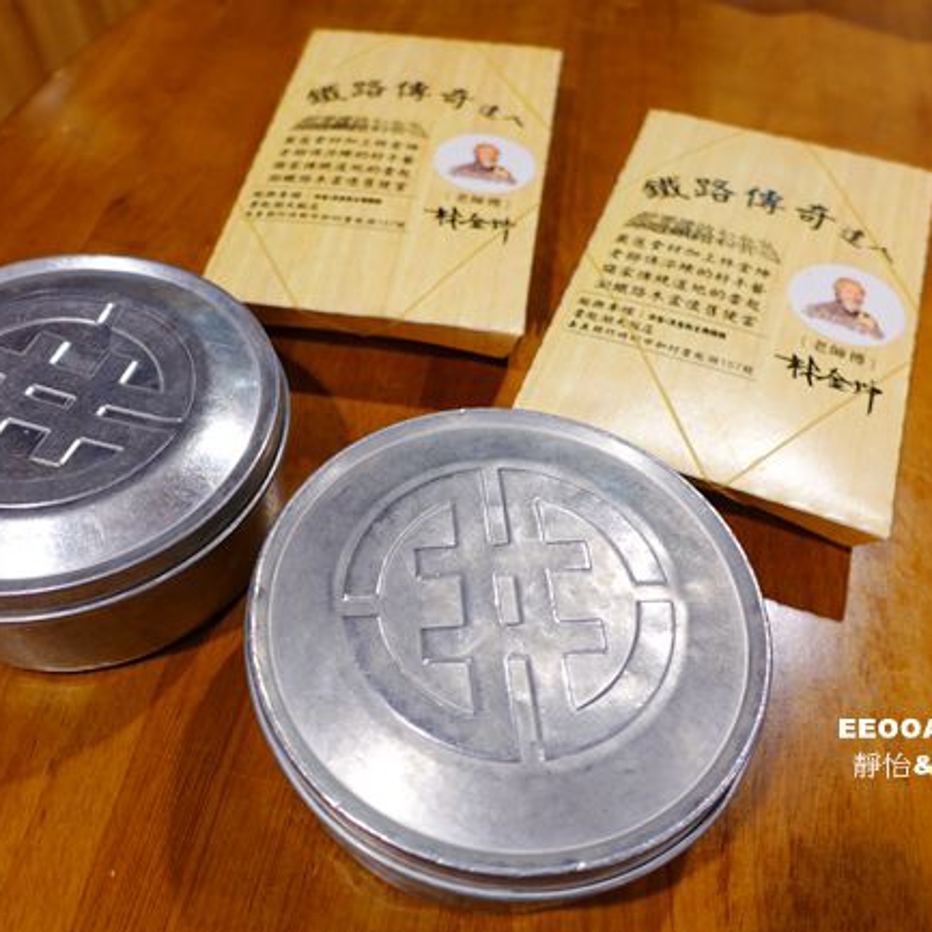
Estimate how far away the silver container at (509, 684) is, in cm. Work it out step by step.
Opposite edges: (244, 654), (773, 654)
Real size ≈ 16.0 cm
Size in the image = 773 - 244 = 529 px
Focal length ≈ 930 px
Depth = focal length · real size / size in the image = 930 · 16.0 / 529 = 28.1 cm
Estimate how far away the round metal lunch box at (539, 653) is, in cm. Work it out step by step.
Opposite edges: (244, 653), (772, 653)
Real size ≈ 16.0 cm
Size in the image = 772 - 244 = 528 px
Depth = focal length · real size / size in the image = 930 · 16.0 / 528 = 28.2 cm
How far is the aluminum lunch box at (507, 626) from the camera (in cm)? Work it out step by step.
Opposite edges: (244, 655), (770, 655)
Real size ≈ 15.9 cm
Size in the image = 770 - 244 = 526 px
Depth = focal length · real size / size in the image = 930 · 15.9 / 526 = 28.1 cm
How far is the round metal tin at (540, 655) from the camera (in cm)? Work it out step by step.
Opposite edges: (244, 655), (770, 655)
Real size ≈ 15.9 cm
Size in the image = 770 - 244 = 526 px
Depth = focal length · real size / size in the image = 930 · 15.9 / 526 = 28.1 cm
